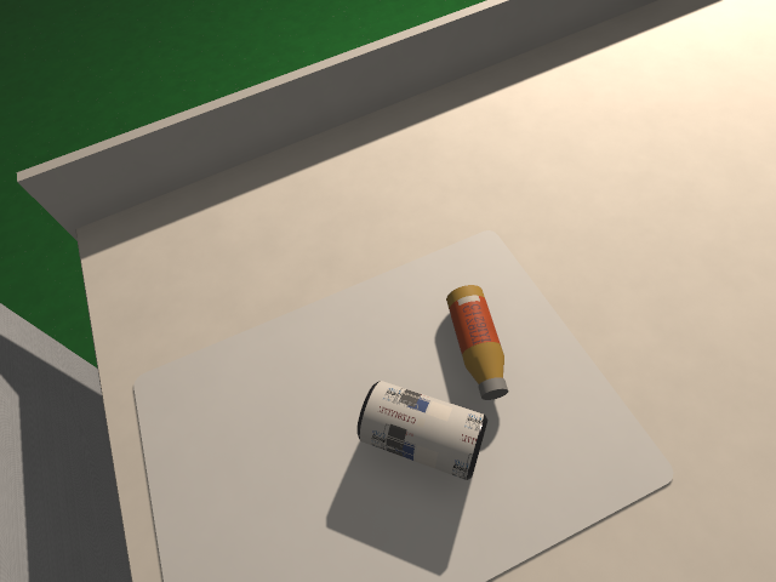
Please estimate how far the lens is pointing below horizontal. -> Approximately 57°
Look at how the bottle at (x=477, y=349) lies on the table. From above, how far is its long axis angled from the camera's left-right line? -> Approximately 80°
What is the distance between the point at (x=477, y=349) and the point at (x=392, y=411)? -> Approximately 120 millimetres
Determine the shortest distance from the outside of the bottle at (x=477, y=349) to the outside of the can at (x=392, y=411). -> Approximately 23 millimetres
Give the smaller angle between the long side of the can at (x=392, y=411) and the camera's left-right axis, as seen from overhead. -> Approximately 21°
